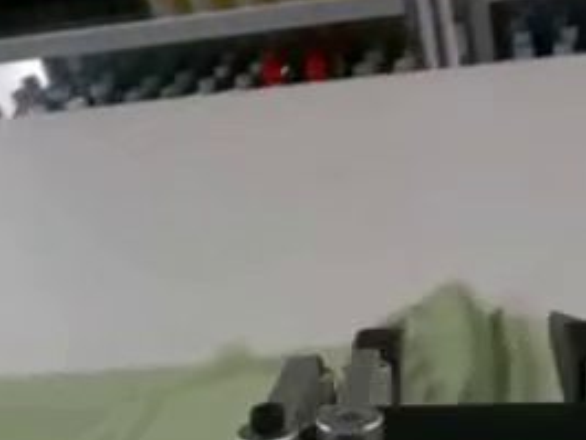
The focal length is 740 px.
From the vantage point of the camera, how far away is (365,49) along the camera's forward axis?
1312mm

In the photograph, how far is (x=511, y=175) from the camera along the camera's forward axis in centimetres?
42.4

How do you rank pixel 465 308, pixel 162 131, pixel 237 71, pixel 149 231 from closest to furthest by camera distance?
1. pixel 465 308
2. pixel 149 231
3. pixel 162 131
4. pixel 237 71

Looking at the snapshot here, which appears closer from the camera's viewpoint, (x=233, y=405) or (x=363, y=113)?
(x=233, y=405)

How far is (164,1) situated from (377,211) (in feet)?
2.926

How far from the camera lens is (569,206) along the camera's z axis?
38.2cm

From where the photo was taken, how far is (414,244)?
394 mm

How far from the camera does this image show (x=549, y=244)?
36.0cm

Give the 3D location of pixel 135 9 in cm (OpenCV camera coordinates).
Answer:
(-24.6, -34.0, 125.4)

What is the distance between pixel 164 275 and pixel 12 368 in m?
0.084

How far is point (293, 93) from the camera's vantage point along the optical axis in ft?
2.015

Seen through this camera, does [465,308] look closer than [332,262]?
Yes

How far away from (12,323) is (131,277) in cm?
6.3

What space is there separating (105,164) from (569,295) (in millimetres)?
382

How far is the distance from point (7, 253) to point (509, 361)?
0.345m

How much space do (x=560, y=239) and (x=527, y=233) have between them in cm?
1.9

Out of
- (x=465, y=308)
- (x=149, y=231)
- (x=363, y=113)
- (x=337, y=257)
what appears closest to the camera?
(x=465, y=308)

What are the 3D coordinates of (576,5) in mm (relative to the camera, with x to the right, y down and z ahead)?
(490, -377, 1201)

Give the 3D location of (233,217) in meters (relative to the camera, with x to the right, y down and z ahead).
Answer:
(-0.034, -0.002, 0.470)

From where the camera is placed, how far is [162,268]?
17.57 inches

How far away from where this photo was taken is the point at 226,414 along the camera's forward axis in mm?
324

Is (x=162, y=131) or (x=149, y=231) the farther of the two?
(x=162, y=131)

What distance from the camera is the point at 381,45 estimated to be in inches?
51.06
